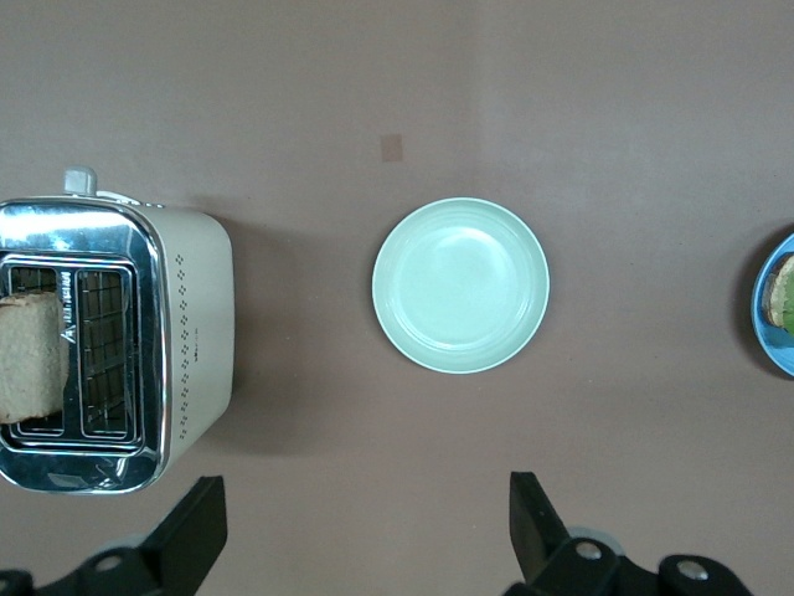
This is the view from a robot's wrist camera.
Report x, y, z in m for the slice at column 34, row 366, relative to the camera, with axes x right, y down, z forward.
(-0.291, 0.050, 0.378)
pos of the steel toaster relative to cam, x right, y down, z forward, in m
(-0.205, -0.023, 0.375)
